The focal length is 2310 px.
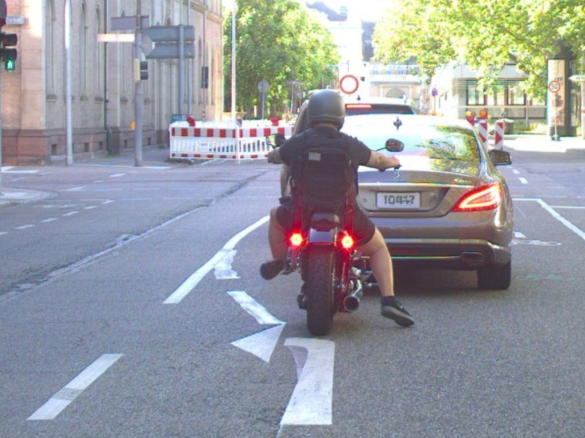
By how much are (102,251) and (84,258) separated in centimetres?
108

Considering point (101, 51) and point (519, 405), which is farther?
point (101, 51)

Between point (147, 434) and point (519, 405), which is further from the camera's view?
point (519, 405)

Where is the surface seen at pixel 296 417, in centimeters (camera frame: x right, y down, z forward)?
(2, 98, 1151)

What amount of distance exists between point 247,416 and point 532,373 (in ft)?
8.03

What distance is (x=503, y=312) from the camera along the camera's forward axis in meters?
17.2

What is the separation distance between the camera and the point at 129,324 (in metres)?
16.5

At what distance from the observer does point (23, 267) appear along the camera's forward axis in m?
22.8

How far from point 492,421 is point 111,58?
5712 centimetres

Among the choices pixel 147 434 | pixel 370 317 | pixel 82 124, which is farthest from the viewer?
pixel 82 124

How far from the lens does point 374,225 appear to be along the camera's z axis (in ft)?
50.5

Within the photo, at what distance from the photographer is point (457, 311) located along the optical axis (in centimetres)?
1723

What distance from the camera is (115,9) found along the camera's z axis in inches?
2709

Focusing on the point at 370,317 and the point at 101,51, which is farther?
the point at 101,51

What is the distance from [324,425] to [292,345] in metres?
3.60

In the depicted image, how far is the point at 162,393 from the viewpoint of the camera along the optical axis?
12396mm

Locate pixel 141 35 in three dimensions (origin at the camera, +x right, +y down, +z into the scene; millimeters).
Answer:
(-4087, -4938, 62701)

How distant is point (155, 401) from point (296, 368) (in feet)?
5.26

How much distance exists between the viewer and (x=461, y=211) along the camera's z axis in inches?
705

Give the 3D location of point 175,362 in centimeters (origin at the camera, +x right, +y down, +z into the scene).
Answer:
(-70, 85, 1387)

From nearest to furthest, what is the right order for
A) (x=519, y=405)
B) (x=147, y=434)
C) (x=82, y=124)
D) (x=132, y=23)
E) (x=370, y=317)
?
(x=147, y=434), (x=519, y=405), (x=370, y=317), (x=82, y=124), (x=132, y=23)

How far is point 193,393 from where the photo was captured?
12405 mm

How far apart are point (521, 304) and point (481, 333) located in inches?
93.1
